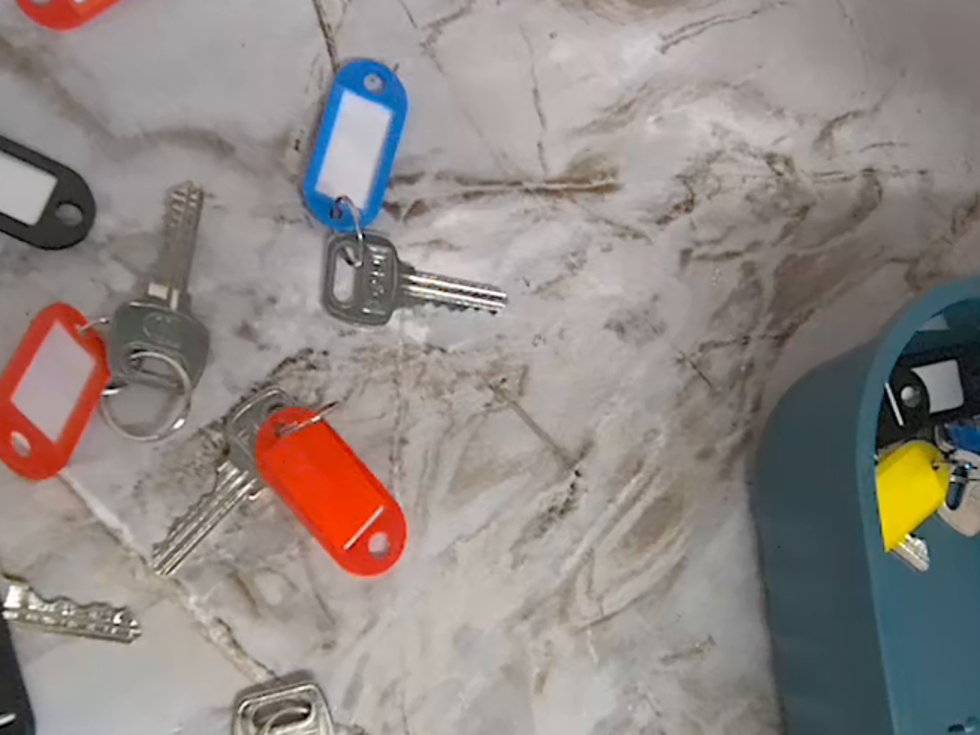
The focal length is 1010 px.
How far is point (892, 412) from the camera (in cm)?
31.3
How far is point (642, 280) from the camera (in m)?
0.305
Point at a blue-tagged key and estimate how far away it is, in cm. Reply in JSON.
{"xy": [361, 130], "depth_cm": 27.8}
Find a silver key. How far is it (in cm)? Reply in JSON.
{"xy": [151, 330], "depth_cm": 25.3}
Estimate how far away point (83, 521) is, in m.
0.246
